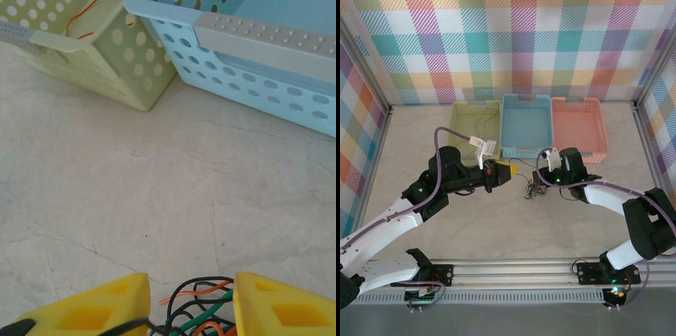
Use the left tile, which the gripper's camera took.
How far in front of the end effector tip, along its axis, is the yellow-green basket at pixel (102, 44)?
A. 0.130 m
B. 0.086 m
A. 0.130 m
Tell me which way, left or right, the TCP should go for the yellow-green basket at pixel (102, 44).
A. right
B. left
B. left
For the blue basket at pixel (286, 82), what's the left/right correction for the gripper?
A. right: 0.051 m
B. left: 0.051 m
A. right: 0.051 m
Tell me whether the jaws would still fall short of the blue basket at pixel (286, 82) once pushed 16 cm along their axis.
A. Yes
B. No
B. No
